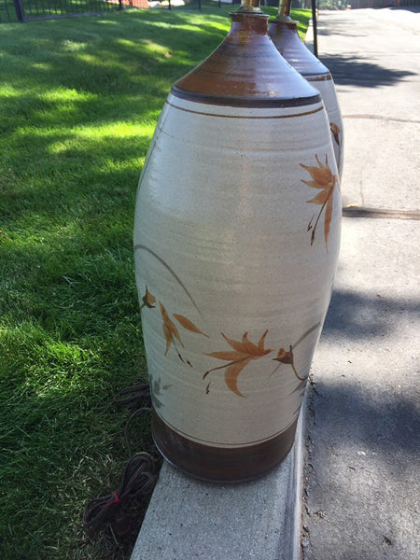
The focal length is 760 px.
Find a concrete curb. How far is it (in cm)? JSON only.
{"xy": [227, 515], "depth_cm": 83.1}
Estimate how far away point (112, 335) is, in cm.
107.8
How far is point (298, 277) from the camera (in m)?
0.722
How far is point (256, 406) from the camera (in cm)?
79.2
